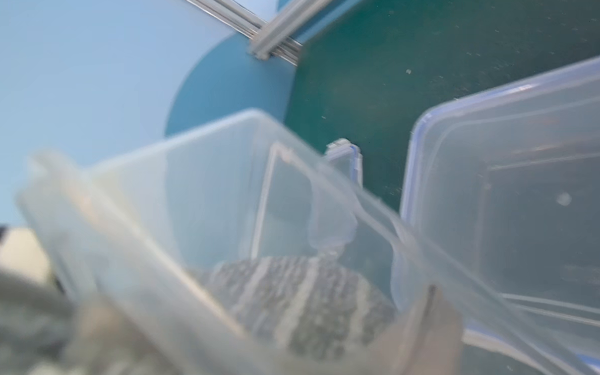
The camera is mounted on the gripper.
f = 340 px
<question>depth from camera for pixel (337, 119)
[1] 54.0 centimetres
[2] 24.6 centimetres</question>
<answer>[1]</answer>
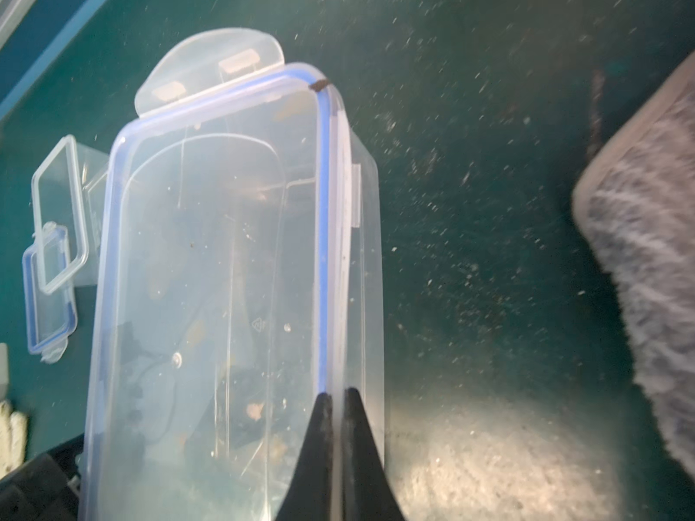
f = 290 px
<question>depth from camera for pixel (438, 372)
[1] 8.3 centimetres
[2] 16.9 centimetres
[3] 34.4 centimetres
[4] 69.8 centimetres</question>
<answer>[2]</answer>
